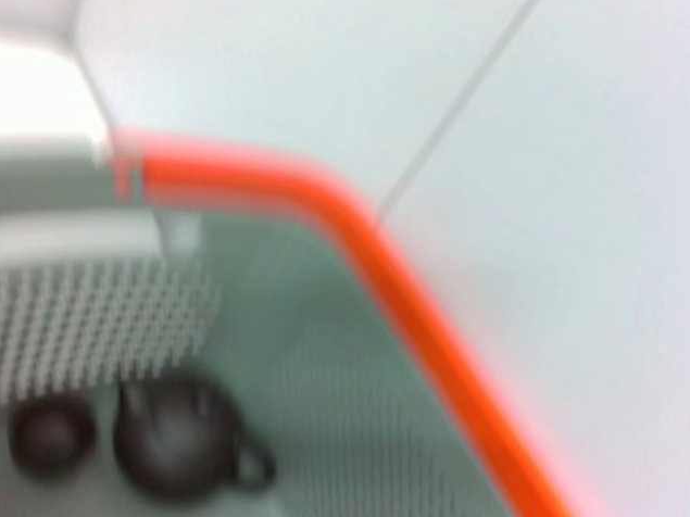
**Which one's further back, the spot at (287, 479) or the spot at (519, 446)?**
the spot at (287, 479)

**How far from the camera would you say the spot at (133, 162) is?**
299mm

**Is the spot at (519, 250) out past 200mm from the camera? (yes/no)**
yes

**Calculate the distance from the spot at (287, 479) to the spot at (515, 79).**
280mm

